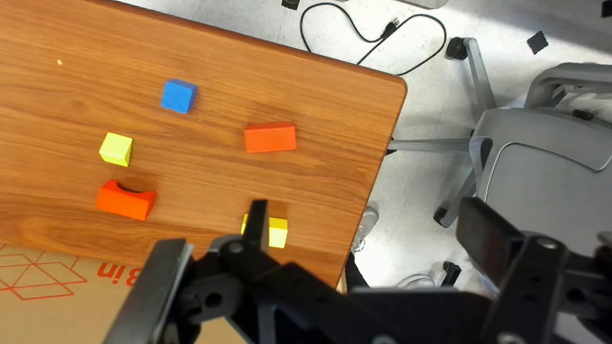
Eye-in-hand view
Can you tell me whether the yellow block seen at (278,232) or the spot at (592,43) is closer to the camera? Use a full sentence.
Of the yellow block seen at (278,232) and the spot at (592,43), the lower depth value goes to the yellow block seen at (278,232).
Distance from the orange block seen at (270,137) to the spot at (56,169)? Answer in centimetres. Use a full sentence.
From the spot at (56,169) to the orange block seen at (270,137) it is 28.6 cm.
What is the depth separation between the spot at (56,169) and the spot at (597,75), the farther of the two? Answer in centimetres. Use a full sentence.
The depth offset of the spot at (597,75) relative to the spot at (56,169) is 19.3 cm.
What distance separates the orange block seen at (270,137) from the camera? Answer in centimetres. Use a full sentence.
The camera depth at the orange block seen at (270,137) is 39.9 cm.
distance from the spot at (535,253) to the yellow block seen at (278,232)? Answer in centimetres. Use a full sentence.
The straight-line distance between the spot at (535,253) and the yellow block seen at (278,232) is 36.6 cm.
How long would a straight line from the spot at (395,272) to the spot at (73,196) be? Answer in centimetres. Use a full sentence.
Going straight from the spot at (395,272) to the spot at (73,196) covers 124.2 cm.
